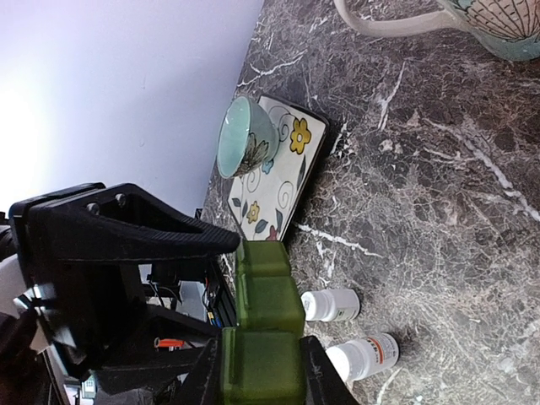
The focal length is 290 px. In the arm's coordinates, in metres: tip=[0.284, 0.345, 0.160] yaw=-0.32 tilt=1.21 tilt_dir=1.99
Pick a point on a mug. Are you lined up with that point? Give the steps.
Mug: pixel (248, 143)
Where the gripper would land if lowered straight down: (453, 309)
Error right in the image ≈ -0.183 m
Error up in the image ≈ 0.196 m
Image right, in the arm's axes = (cos(yaw), sin(yaw)) = (cos(-0.32), sin(-0.32)) = (0.949, -0.315)
Image up, in the arm's axes = (-sin(yaw), cos(yaw)) = (0.315, 0.949)
Move = error right × image right + error up × image up = -0.183 × (0.949, -0.315) + 0.196 × (0.315, 0.949) = (-0.112, 0.244) m
Target = tip + move = (0.284, 0.345) + (-0.112, 0.244) = (0.172, 0.589) m
Length of the move = √((-0.112)² + 0.244²) = 0.268 m
Lined up (within 0.02 m)? 0.268 ≥ 0.02, so no
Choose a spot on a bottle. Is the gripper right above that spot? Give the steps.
Bottle: pixel (325, 305)
Where the gripper would land if lowered straight down: (453, 309)
Error right in the image ≈ -0.095 m
Error up in the image ≈ 0.011 m
Image right, in the arm's axes = (cos(yaw), sin(yaw)) = (cos(-0.32), sin(-0.32)) = (0.949, -0.315)
Image up, in the arm's axes = (-sin(yaw), cos(yaw)) = (0.315, 0.949)
Move = error right × image right + error up × image up = -0.095 × (0.949, -0.315) + 0.011 × (0.315, 0.949) = (-0.087, 0.040) m
Target = tip + move = (0.284, 0.345) + (-0.087, 0.040) = (0.197, 0.385) m
Length of the move = √((-0.087)² + 0.040²) = 0.096 m
Lined up (within 0.02 m)? 0.096 ≥ 0.02, so no
